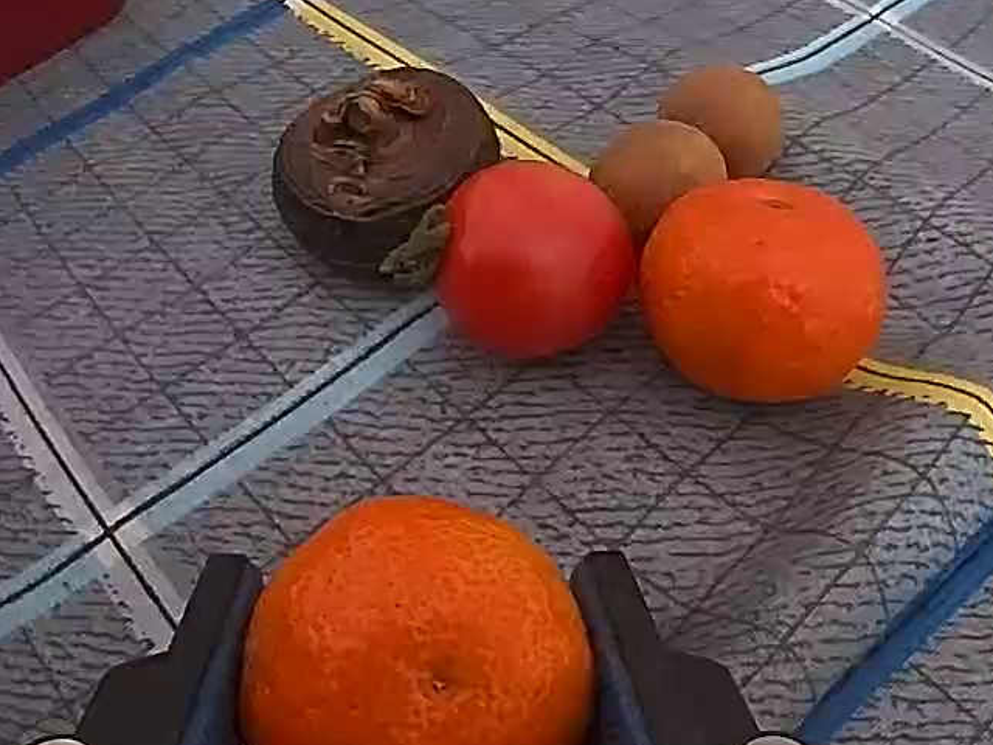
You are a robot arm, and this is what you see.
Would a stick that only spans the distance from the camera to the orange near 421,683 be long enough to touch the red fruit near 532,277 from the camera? No.
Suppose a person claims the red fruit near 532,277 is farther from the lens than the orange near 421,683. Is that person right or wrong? Right.
